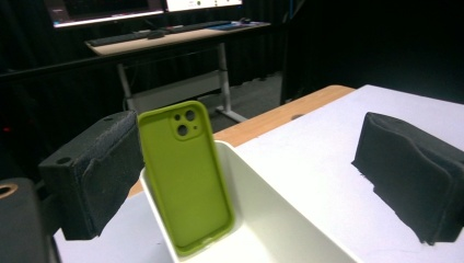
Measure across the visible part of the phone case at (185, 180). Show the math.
True size ~ 15.5 cm
Edges: (167, 107), (203, 247)
Size in pixels = sqrt((203 - 167)**2 + (247 - 107)**2) = 145 px
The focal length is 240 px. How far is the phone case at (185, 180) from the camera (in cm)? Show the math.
Distance = focal length * true size / size in pixels = 240 * 15.5 / 145 = 25.7 cm
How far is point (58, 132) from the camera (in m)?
1.715
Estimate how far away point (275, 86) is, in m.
2.565
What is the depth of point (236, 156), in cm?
24.9
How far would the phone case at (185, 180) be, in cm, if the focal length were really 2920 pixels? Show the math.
Distance = focal length * true size / size in pixels = 2920 * 15.5 / 145 = 312.1 cm
